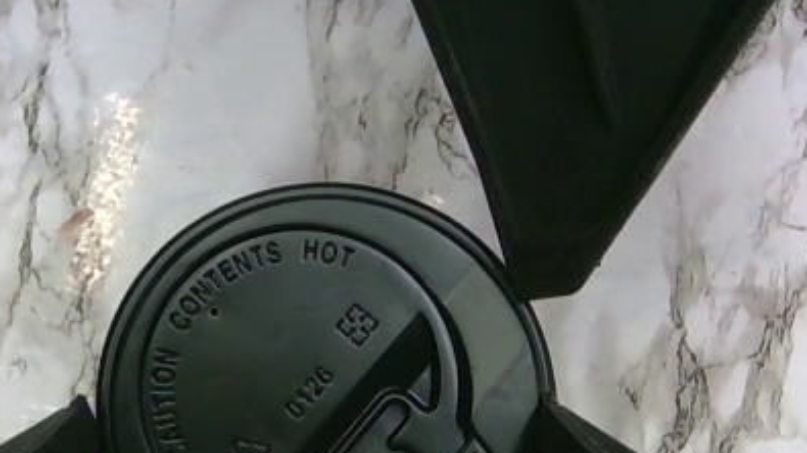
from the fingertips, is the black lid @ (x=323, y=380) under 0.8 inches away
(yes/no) yes
